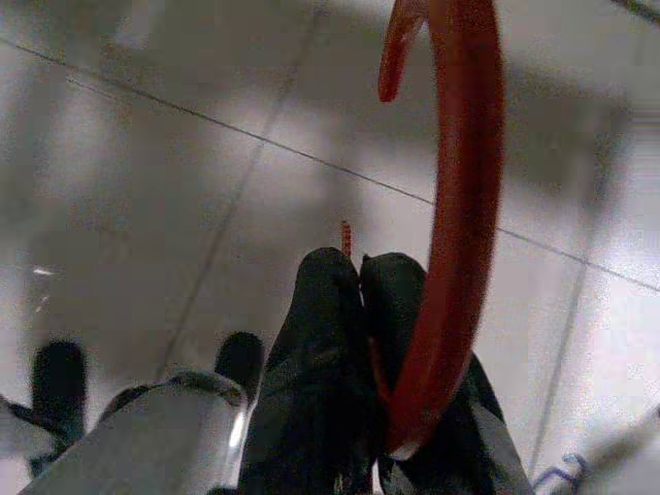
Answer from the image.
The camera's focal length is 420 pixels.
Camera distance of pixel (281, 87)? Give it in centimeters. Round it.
69 cm
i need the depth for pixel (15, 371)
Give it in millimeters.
591 mm
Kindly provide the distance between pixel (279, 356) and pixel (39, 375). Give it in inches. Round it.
27 in
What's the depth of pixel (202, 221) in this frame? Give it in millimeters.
642 mm
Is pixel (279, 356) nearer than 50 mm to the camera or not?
No
